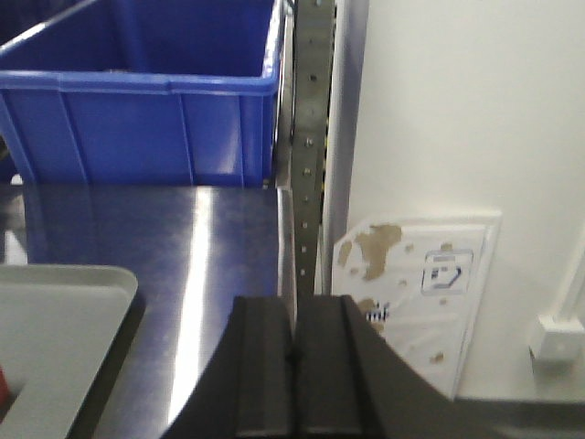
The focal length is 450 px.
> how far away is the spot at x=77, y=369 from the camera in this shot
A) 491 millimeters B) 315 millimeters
B
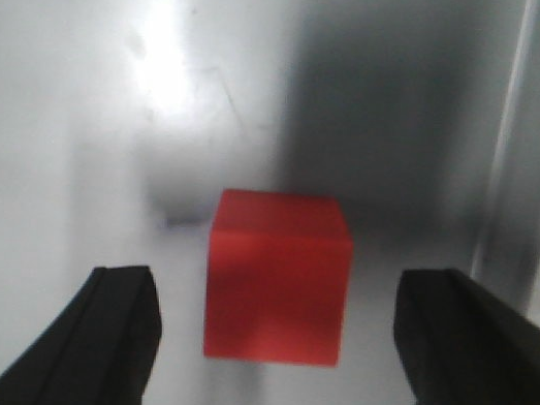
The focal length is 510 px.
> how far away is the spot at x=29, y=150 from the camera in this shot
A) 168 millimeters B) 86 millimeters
A
